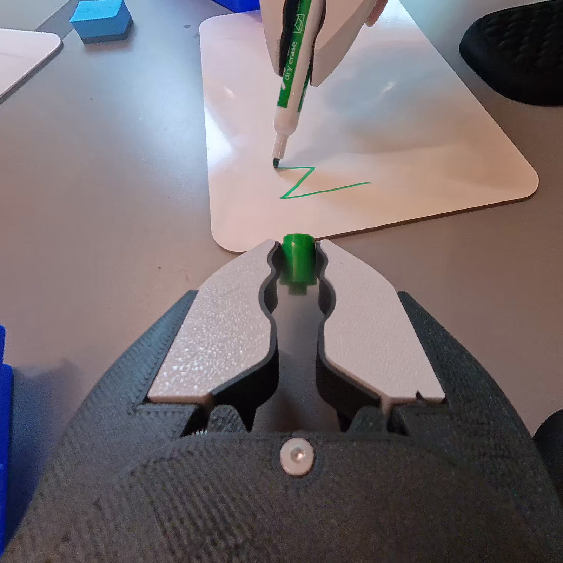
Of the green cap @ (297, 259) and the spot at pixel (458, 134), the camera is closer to the green cap @ (297, 259).
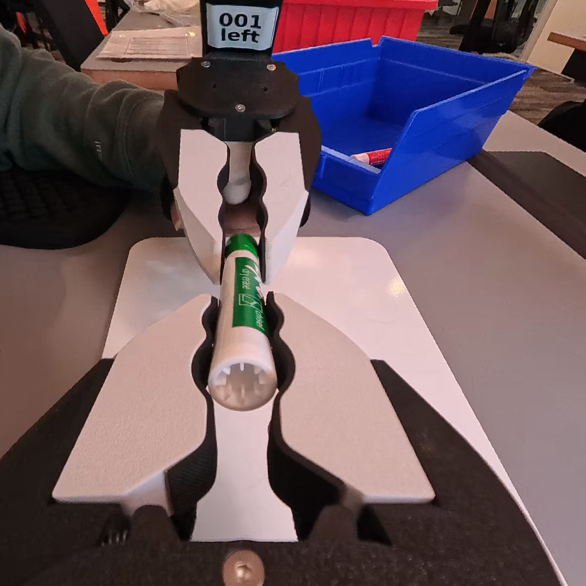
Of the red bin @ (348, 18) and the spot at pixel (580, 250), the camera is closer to the spot at pixel (580, 250).
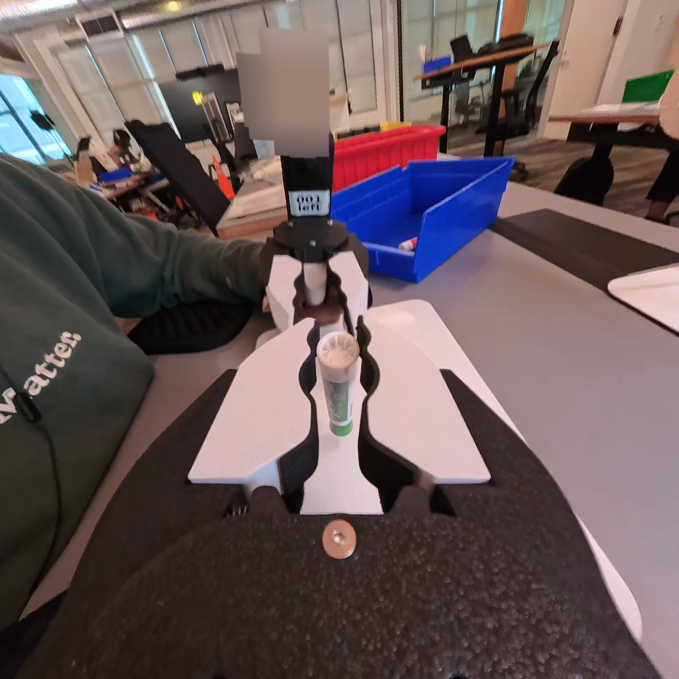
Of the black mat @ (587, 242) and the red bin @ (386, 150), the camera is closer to the black mat.
